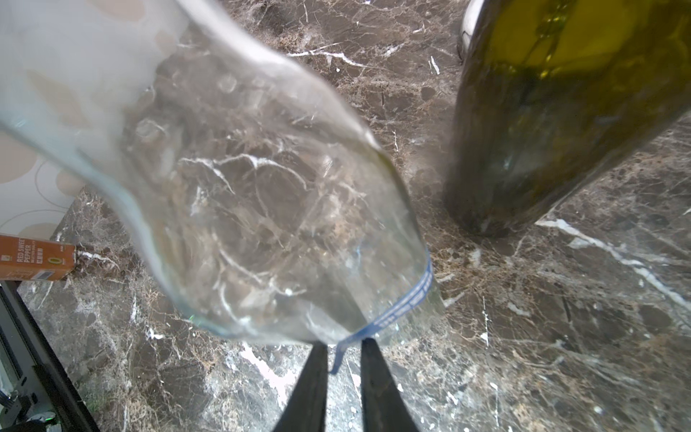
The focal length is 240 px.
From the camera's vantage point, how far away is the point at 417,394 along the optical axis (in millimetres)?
193

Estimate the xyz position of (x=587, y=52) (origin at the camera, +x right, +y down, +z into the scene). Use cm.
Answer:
(6.3, -4.0, 6.3)

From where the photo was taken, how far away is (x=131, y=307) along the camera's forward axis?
0.306 meters

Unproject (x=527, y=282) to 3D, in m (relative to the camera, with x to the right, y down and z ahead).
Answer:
(0.146, 0.051, 0.193)

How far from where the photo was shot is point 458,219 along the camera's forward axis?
0.204 metres

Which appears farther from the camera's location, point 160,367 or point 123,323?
point 123,323

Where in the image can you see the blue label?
(406, 301)

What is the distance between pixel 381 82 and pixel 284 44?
0.175m

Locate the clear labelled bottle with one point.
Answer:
[261, 180]

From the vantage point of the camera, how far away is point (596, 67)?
0.064 m

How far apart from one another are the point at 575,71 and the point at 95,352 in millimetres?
488

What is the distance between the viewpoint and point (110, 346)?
11.81 inches

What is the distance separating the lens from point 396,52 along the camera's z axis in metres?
0.292

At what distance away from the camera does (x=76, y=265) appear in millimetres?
361

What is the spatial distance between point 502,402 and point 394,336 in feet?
0.280

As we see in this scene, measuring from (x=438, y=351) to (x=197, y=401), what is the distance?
9.64 inches

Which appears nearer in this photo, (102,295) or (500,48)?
(500,48)

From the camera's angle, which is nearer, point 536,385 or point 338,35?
point 536,385

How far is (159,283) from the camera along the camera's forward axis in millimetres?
301

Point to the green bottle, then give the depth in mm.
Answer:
(542, 124), 82 mm
